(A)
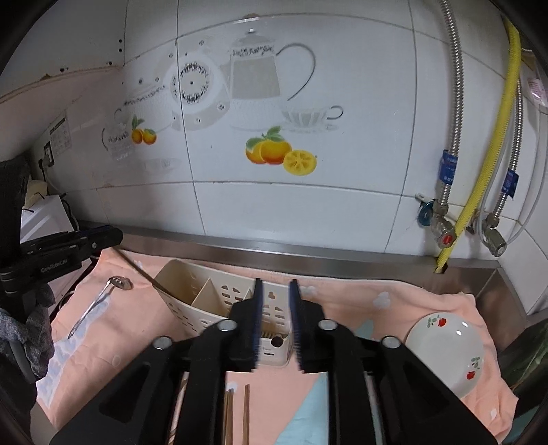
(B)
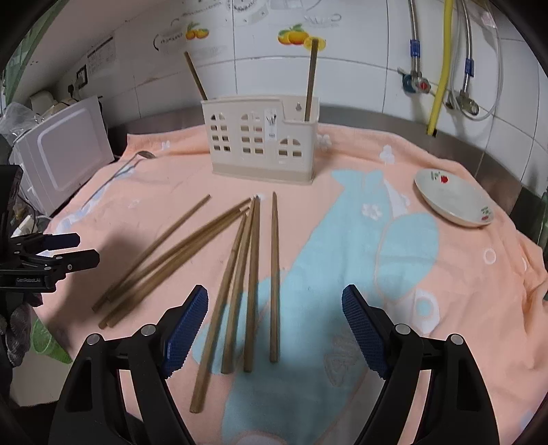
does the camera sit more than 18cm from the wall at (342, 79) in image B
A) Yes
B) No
A)
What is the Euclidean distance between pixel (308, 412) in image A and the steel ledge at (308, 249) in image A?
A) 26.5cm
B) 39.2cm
A)
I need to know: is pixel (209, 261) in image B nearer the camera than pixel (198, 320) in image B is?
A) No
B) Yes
A)
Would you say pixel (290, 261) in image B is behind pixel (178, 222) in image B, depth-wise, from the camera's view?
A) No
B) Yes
A)
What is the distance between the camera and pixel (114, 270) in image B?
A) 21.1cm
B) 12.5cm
A)
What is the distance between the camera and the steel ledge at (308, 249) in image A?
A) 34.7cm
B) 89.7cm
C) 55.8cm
A)
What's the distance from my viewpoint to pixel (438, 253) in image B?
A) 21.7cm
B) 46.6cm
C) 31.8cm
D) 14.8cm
A)
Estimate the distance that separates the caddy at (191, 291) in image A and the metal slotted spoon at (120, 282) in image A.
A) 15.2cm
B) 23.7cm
B)
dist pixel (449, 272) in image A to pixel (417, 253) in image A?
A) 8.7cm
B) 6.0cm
A)
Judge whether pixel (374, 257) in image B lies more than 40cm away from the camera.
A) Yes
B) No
B)
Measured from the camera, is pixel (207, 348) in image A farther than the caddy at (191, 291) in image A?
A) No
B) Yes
A)
